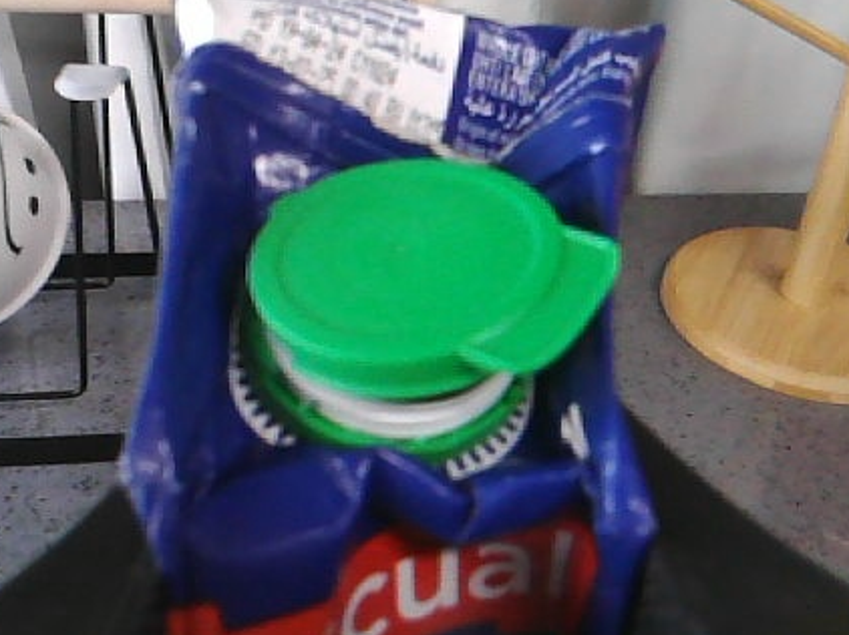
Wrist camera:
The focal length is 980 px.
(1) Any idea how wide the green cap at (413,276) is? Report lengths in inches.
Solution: 1.3in
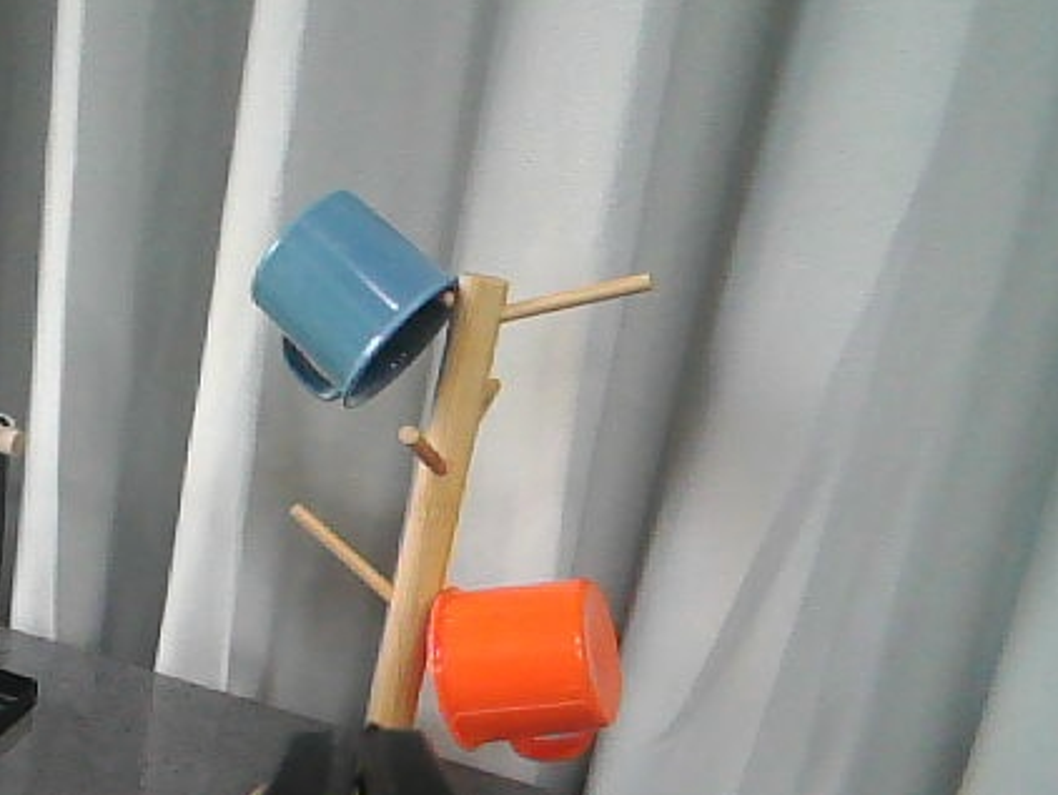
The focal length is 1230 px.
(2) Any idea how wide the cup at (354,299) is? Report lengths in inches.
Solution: 3.2in
